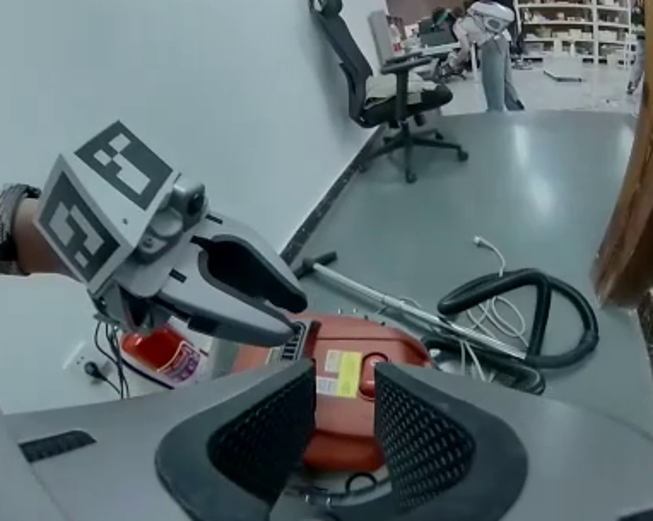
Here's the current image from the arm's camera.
Relative to the camera, the black office chair seen at (352,65) sits at a depth of 116.8 cm.
As far as I can tell, pixel (493,282) is 48.7 cm from the camera.
The camera sees pixel (412,446) at a depth of 8.3 cm.
As far as I can tell, pixel (445,117) is 199.3 cm from the camera.
The depth at pixel (559,216) is 84.5 cm.
Pixel (388,53) sits 186.6 cm from the camera.
The camera sees pixel (383,269) at a depth of 98.8 cm.
